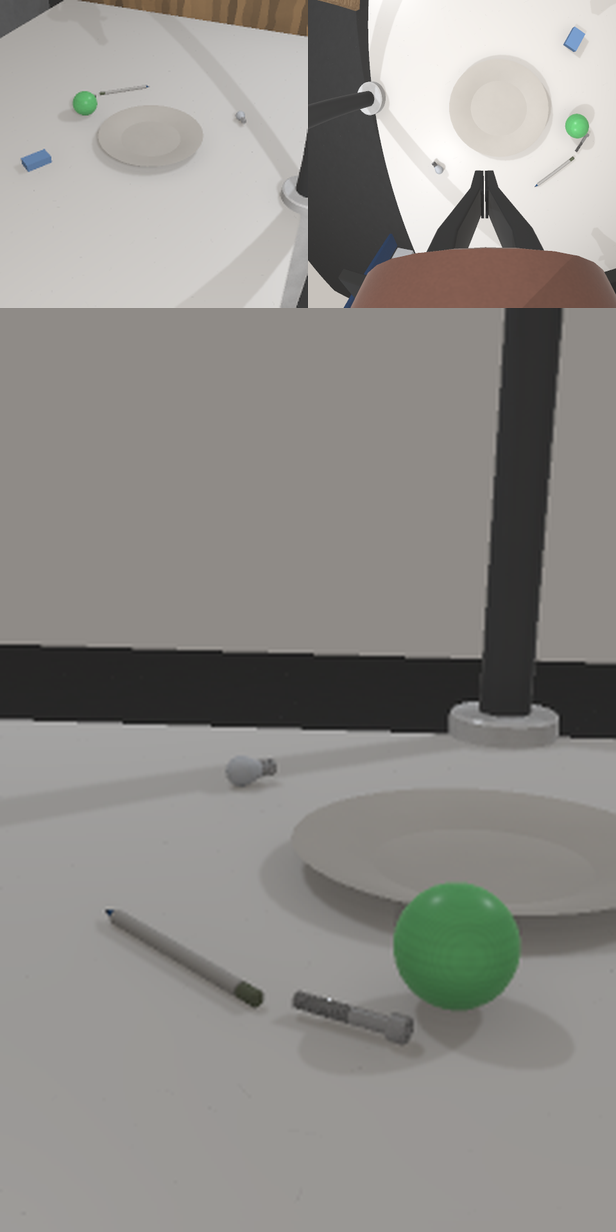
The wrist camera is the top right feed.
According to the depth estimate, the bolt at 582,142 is 15.6 inches from the camera.
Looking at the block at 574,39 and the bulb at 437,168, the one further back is the bulb.
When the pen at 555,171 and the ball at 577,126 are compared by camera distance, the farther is the pen.
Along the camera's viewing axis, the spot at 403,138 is 19.7 inches out.
